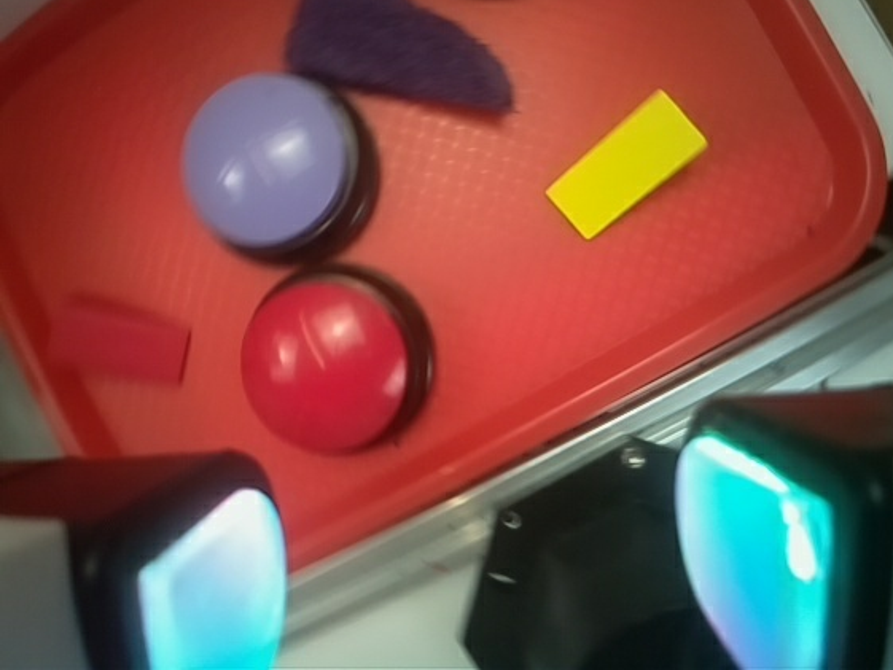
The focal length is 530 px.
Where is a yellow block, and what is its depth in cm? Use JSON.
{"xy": [656, 140], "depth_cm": 22.8}
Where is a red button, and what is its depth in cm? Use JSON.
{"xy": [323, 352], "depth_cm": 21.5}
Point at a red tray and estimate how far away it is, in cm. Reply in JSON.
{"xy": [677, 0], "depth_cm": 24.8}
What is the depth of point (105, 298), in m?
0.251
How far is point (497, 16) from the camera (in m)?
0.249
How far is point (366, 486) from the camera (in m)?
0.249
